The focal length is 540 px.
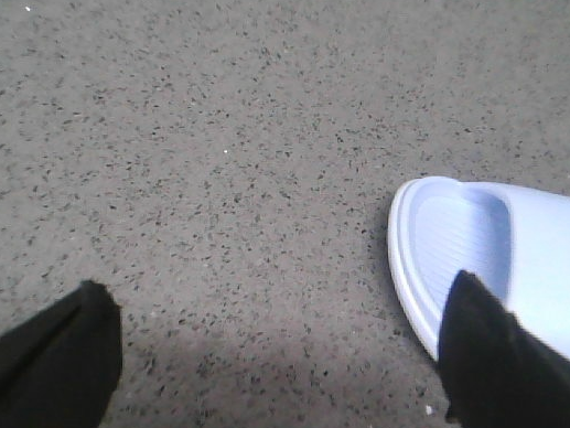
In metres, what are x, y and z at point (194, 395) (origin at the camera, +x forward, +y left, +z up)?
(0.211, 0.035, -0.070)

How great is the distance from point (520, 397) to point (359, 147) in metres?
0.218

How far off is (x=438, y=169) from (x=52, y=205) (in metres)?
0.195

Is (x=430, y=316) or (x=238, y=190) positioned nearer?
(x=430, y=316)

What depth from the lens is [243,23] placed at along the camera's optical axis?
0.324 meters

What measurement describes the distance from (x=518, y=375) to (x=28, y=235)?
0.674 feet

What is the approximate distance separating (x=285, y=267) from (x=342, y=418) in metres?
0.068

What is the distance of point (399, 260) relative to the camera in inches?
9.07

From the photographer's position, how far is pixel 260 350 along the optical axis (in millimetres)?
225

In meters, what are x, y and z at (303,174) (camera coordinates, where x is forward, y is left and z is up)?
(0.275, -0.010, 0.020)

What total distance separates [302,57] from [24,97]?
5.93 inches

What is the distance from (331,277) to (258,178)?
6.2cm

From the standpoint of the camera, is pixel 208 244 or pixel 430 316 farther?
pixel 208 244

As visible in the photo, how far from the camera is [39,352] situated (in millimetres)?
83

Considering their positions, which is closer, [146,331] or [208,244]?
[146,331]

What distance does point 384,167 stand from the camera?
0.946 ft

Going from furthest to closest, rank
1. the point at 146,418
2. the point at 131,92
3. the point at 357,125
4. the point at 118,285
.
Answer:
the point at 357,125
the point at 131,92
the point at 118,285
the point at 146,418

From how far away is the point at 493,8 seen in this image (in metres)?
0.384

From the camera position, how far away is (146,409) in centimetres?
20.5

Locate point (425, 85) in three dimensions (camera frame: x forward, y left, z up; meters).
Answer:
(0.327, -0.085, 0.078)

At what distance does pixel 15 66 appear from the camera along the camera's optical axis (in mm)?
273

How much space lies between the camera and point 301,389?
0.722ft

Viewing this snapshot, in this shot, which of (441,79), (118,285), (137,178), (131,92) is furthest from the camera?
(441,79)
